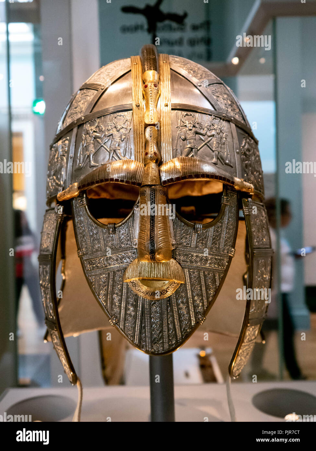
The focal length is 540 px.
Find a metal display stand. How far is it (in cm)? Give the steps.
Pixel: (162, 388)
Opposite edges: (160, 356), (162, 420)
Size in pixels = √((162 - 160)² + (420 - 356)²) = 64 px
Actual size ≈ 7.1 cm
Depth = focal length · actual size / size in pixels = 540 · 7.1 / 64 = 59.9 cm
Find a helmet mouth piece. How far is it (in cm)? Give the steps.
Pixel: (154, 277)
Opposite edges: (123, 277), (184, 278)
Size in pixels = √((184 - 123)² + (278 - 277)²) = 61 px
Actual size ≈ 5.6 cm
Depth = focal length · actual size / size in pixels = 540 · 5.6 / 61 = 49.6 cm
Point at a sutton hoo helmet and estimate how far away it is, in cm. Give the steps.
Pixel: (149, 207)
Opposite edges: (149, 45), (160, 353)
Size in pixels = √((160 - 149)² + (353 - 45)²) = 308 px
Actual size ≈ 30.5 cm
Depth = focal length · actual size / size in pixels = 540 · 30.5 / 308 = 53.5 cm
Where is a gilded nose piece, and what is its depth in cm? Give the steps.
Pixel: (153, 234)
Opposite edges: (151, 126), (155, 298)
Size in pixels = √((155 - 151)² + (298 - 126)²) = 172 px
Actual size ≈ 15.9 cm
Depth = focal length · actual size / size in pixels = 540 · 15.9 / 172 = 49.9 cm
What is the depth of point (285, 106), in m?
0.813
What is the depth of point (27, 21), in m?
0.758
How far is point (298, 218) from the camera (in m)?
0.829
